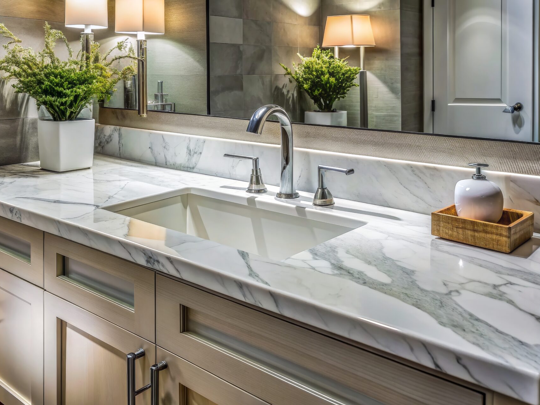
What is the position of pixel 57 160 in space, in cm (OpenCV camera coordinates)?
(-74, -15, 180)

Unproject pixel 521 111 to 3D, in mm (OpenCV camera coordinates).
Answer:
(517, -186, 1073)

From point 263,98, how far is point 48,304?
0.82m

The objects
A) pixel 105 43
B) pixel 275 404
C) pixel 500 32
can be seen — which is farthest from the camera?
pixel 105 43

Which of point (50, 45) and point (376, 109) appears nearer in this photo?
point (376, 109)

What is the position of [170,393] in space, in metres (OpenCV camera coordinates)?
(-0.19, 0.37, 1.01)

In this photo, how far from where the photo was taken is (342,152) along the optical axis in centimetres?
141

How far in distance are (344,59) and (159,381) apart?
0.88 m

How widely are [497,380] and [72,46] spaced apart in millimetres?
2034

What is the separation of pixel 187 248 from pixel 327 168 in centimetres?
46

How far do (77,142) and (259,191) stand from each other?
75 cm

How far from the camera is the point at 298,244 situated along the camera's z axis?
4.37ft

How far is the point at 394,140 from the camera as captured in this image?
1295mm

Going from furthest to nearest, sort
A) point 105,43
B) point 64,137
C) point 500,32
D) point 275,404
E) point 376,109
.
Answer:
point 105,43
point 64,137
point 376,109
point 500,32
point 275,404

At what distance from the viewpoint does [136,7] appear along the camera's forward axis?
74.1 inches

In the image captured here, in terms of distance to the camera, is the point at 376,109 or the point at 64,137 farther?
the point at 64,137

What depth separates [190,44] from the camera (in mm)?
1788

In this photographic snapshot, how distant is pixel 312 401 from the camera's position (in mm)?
784

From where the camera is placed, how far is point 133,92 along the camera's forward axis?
2.05 metres

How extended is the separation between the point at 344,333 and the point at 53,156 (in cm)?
142

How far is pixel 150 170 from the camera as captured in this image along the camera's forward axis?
1860 mm

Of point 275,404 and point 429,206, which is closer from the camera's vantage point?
point 275,404

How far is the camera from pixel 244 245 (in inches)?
57.0
